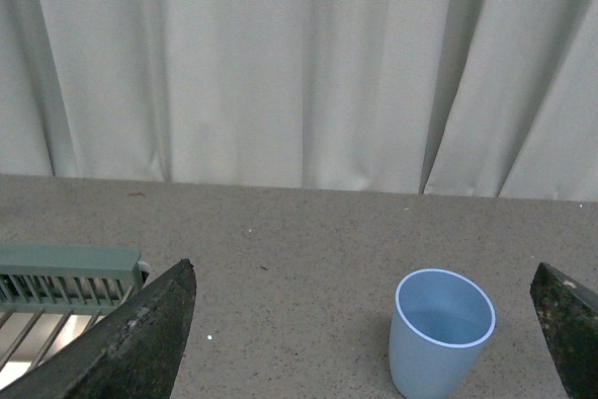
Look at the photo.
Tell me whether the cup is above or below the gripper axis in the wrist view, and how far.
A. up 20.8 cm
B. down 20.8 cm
B.
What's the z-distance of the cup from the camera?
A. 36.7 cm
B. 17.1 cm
A.
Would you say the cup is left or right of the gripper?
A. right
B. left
A.
